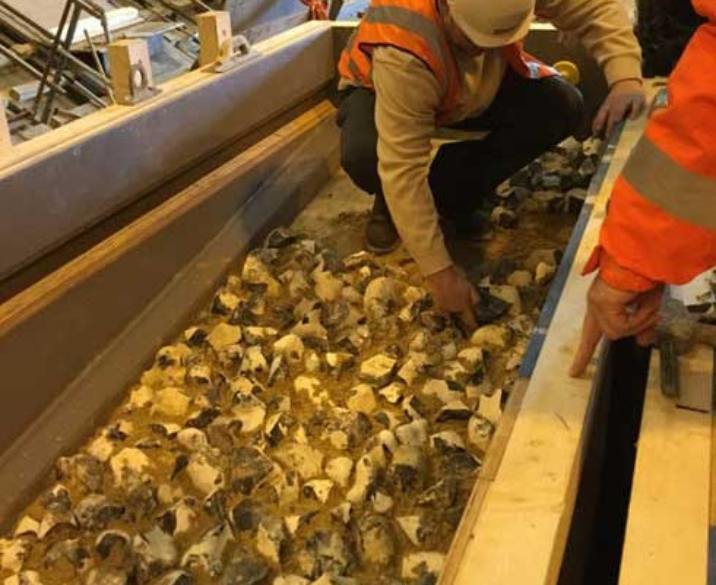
how far the dark grey work trousers at pixel (469, 160) from the worker's shoe at pixel (380, 228) 0.29m
For a two-finger grasp, how wide is the flint stone at pixel (377, 540)? 0.07m
Not the length, the width: how wide is the yellow wooden block at pixel (130, 70)? 0.10m
